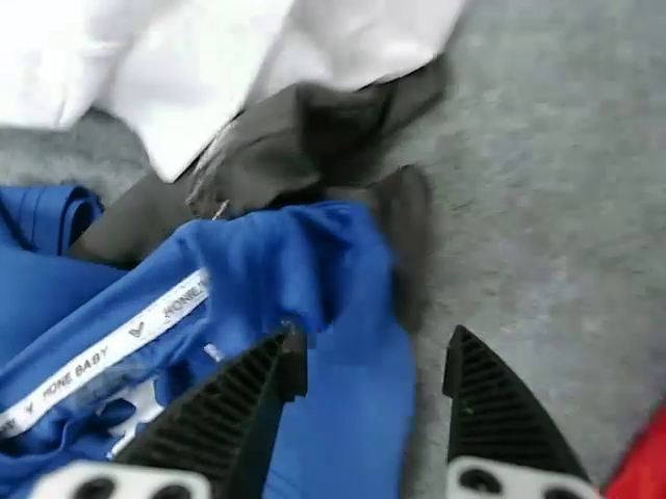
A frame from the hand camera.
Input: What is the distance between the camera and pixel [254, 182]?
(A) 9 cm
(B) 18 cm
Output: (B)
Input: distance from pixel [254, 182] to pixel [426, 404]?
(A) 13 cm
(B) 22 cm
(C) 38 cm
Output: (A)
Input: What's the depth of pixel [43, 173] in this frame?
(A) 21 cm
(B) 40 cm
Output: (A)
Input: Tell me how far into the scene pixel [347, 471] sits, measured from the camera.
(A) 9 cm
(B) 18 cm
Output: (B)
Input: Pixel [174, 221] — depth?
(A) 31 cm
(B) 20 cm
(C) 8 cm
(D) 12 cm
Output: (B)
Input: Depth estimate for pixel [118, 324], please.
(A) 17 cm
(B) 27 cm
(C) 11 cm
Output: (A)
